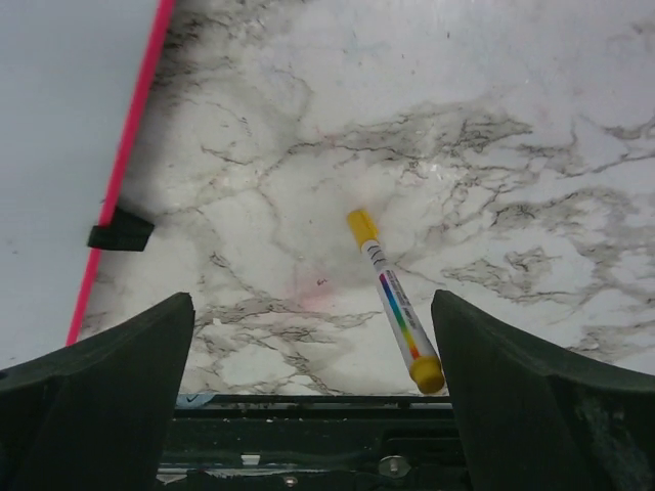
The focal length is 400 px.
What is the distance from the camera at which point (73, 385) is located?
0.245 feet

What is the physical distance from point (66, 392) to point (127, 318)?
238 mm

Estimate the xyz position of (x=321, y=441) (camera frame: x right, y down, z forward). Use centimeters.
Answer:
(-0.7, 16.8, 34.7)

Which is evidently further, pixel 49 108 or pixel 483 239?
pixel 483 239

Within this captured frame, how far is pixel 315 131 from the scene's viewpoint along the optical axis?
22.5 cm

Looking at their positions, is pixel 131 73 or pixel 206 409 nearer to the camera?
pixel 131 73

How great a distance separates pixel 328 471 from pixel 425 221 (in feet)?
0.832

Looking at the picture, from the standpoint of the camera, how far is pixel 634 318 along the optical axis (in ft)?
0.923

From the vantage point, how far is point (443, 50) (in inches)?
8.08

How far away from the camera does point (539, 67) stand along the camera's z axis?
0.208 metres

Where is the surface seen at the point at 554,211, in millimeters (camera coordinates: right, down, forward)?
(138, -22, 245)

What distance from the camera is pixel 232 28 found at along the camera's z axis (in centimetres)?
20.2

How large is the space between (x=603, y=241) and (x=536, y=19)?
0.143 meters

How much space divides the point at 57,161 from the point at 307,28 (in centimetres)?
13.9

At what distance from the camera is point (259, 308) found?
0.282m

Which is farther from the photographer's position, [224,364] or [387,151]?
[224,364]

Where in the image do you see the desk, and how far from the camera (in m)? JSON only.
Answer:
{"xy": [511, 124], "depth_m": 0.222}

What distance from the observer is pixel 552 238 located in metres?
0.254
